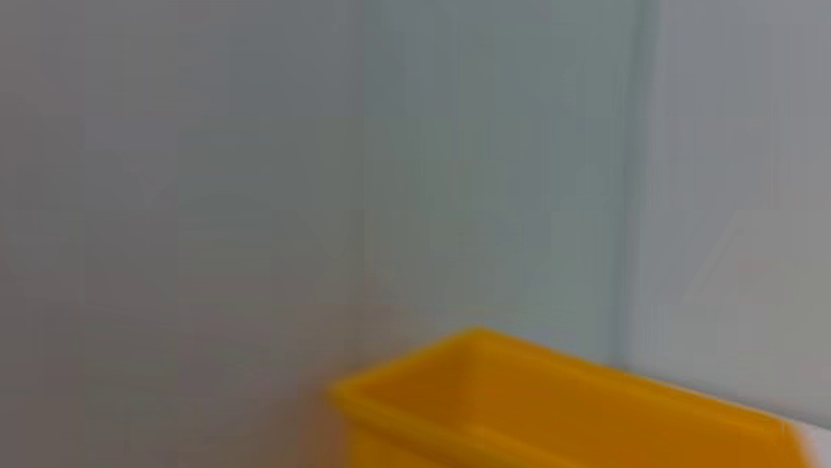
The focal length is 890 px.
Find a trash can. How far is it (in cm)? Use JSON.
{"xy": [569, 449], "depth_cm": 51.1}
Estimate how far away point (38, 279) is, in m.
0.34
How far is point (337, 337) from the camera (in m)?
0.49
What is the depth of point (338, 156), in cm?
47.3
